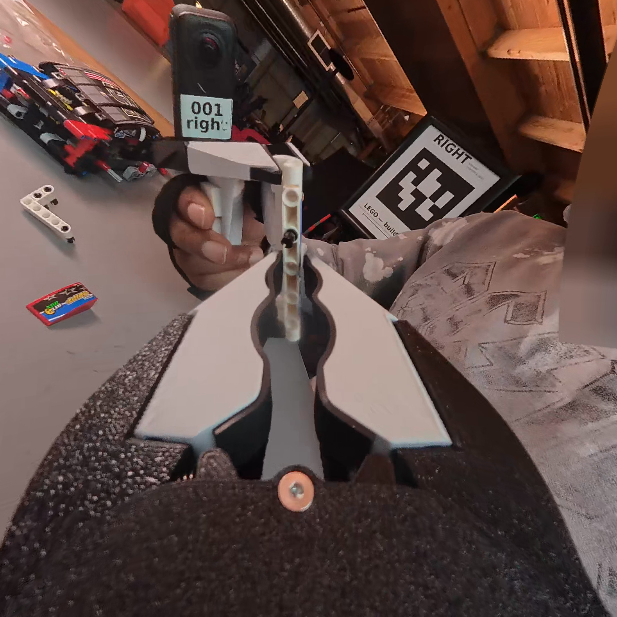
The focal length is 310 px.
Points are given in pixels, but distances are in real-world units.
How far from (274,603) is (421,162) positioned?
2.680ft

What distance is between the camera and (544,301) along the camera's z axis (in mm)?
268

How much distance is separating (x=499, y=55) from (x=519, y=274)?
179.98 inches

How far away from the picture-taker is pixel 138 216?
32.2 cm

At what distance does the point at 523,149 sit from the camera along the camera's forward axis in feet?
14.804

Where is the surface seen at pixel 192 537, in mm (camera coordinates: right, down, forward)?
(-17, 33, 48)

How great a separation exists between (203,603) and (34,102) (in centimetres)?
38.2

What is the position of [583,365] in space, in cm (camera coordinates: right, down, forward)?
(18.7, 3.7, 22.8)

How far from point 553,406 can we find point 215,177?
26.1 centimetres

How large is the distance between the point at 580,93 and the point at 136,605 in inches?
165.21

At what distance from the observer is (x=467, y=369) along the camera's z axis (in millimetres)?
263

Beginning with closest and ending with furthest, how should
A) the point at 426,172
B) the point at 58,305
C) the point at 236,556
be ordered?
the point at 236,556 → the point at 58,305 → the point at 426,172

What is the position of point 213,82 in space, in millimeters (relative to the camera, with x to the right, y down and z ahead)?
(-71, -169, 219)

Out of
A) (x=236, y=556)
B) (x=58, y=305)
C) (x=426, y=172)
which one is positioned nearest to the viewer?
(x=236, y=556)

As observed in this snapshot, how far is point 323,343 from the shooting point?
42.4 cm

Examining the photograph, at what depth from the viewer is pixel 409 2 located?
3.158 metres

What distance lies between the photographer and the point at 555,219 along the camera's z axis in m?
4.945

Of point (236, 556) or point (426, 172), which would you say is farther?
point (426, 172)

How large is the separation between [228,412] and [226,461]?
0.011 metres

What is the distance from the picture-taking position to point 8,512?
11.7 centimetres

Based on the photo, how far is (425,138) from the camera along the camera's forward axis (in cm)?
71.2

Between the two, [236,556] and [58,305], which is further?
[58,305]
